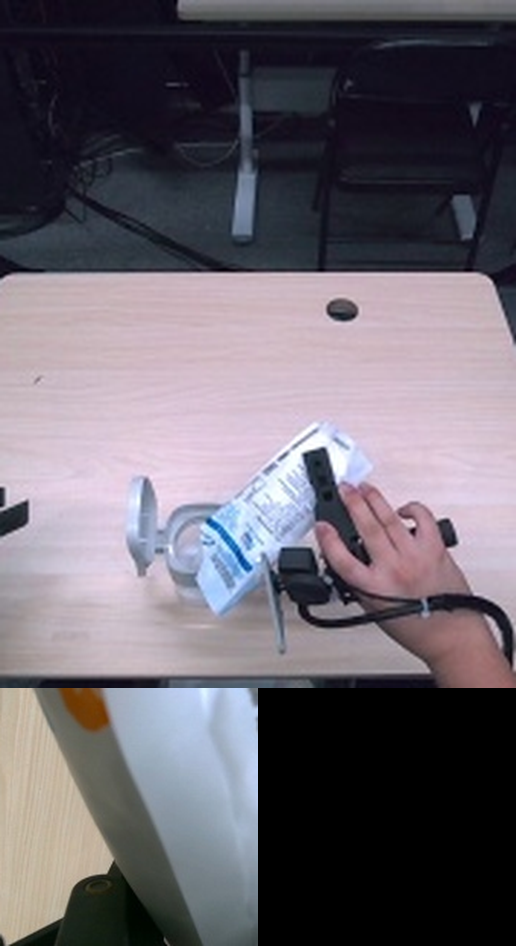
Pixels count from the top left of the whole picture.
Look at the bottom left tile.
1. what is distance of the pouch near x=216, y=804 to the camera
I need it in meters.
Depth: 0.05 meters.
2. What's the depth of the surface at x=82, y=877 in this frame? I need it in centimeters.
The depth is 42 centimeters.
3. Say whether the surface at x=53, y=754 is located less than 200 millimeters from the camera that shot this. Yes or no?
no
